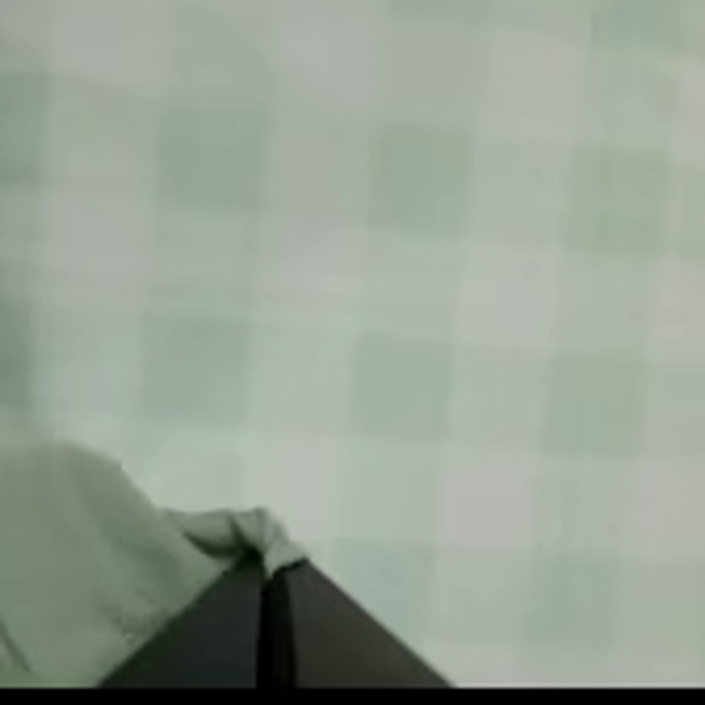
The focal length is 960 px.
Estimate the distance from the camera to the surface at (702,304).
(A) 9.9 centimetres
(B) 25.3 centimetres
(C) 40.3 centimetres
(D) 15.9 centimetres

C

How much distance separates the camera from the surface at (425,602)?
(A) 79.8 centimetres
(B) 38.2 centimetres

B

How far away from the viewer does the surface at (488,375) sit?
(A) 19.8 centimetres
(B) 38.6 centimetres

B

the depth at the surface at (115,404)?
(A) 35.2 centimetres
(B) 161.0 centimetres
(C) 75.3 centimetres
(D) 344.2 centimetres

A

